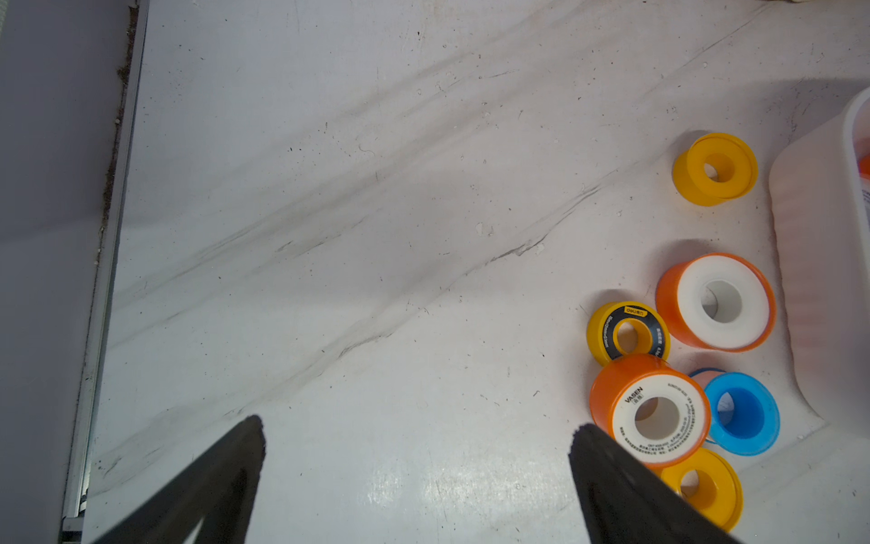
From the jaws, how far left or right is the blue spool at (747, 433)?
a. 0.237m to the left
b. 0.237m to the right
b.
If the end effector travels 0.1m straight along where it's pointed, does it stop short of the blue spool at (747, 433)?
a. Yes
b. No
b.
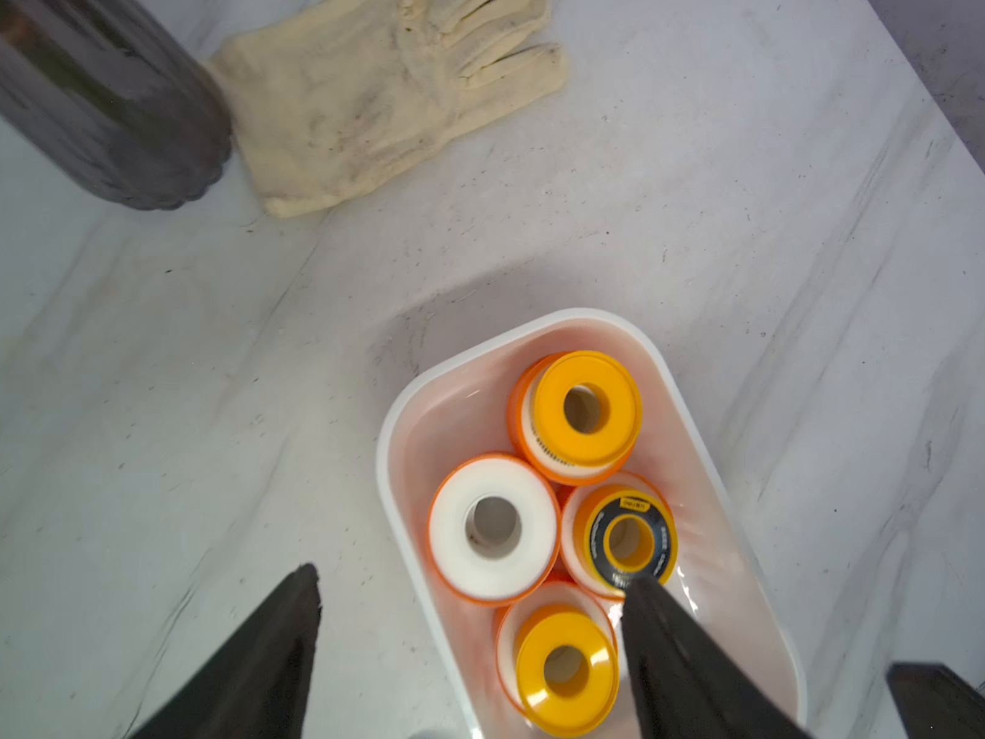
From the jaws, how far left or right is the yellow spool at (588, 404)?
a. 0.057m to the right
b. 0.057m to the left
a.
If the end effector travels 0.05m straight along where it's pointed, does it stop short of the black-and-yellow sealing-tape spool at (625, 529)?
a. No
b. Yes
b.
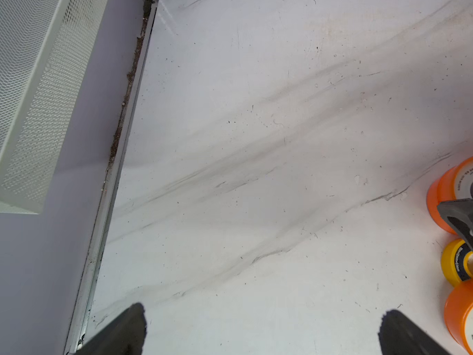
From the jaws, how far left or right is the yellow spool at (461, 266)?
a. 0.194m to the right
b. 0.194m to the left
a.
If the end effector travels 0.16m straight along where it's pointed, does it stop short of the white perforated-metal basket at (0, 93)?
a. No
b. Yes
a.
